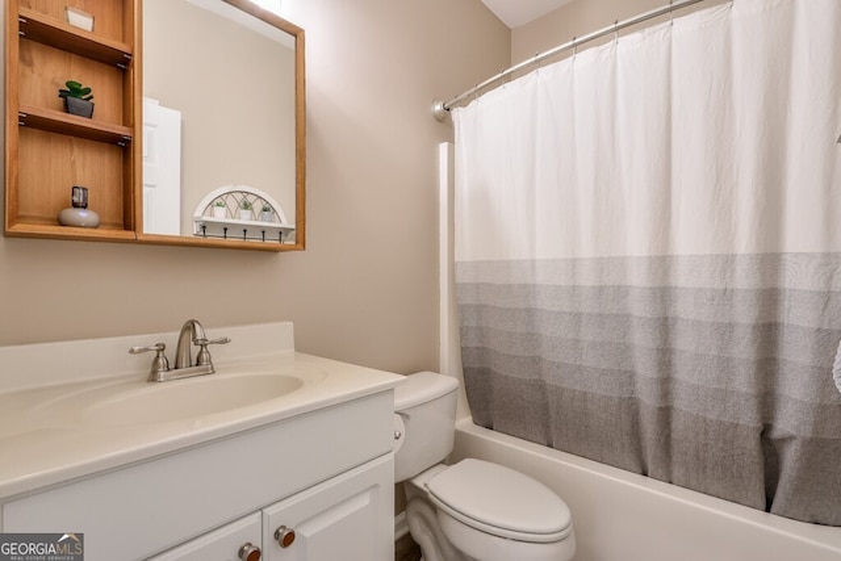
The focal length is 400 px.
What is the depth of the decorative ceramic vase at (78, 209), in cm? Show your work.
Edges: (57, 218), (100, 218)
Physical span ≈ 9.5 cm
Span in the image = 100 − 57 = 43 px
Distance = focal length × physical span / span in the image = 400 × 9.5 / 43 = 88.4 cm
